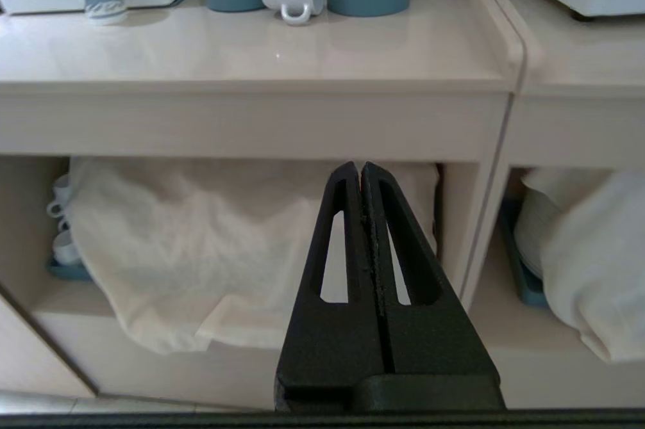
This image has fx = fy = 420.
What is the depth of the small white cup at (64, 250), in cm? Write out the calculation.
Actual size: about 6.7 cm
Endpoints: (58, 234), (70, 265)
Size in the image = sqrt((70 - 58)^2 + (265 - 234)^2) = 33 px
Distance = focal length * actual size / size in the image = 420 * 6.7 / 33 = 85.3 cm
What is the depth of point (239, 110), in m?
0.453
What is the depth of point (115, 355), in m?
0.901
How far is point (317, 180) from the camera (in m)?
0.716
